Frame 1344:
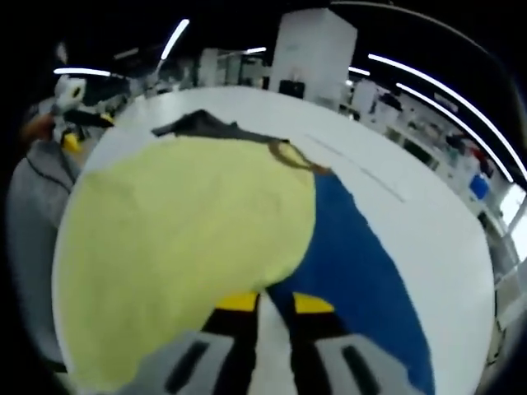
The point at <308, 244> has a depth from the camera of 0.159 m.
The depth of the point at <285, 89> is 2.179 m.
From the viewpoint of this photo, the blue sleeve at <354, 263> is 0.154 m away.
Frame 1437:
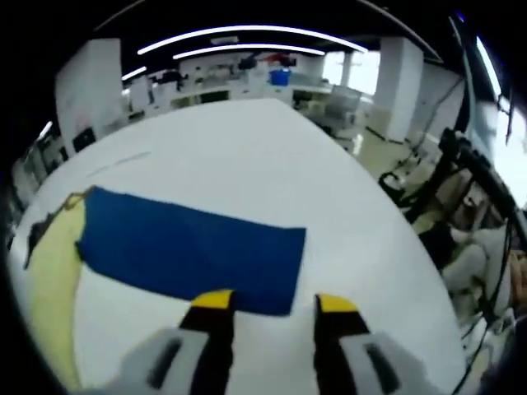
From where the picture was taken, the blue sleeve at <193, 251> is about 0.153 m away.
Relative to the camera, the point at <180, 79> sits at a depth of 2.886 m.
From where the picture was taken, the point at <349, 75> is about 3.755 m away.
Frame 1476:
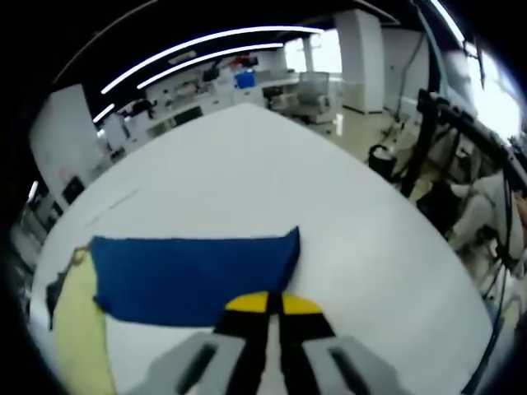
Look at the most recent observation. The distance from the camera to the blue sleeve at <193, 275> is 0.162 m.
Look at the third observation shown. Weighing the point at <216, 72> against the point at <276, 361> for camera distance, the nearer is the point at <276, 361>.
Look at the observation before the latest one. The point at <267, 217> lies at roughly 0.190 m from the camera.
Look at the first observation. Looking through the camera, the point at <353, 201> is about 0.228 m away.
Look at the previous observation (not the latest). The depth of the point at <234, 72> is 4.162 m.
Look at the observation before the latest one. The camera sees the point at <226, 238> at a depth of 0.167 m.
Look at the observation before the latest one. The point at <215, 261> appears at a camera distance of 0.147 m.
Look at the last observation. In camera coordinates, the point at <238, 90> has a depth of 1.779 m.
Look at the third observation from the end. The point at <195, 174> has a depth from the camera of 0.220 m.
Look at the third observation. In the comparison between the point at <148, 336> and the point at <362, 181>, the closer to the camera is the point at <148, 336>.
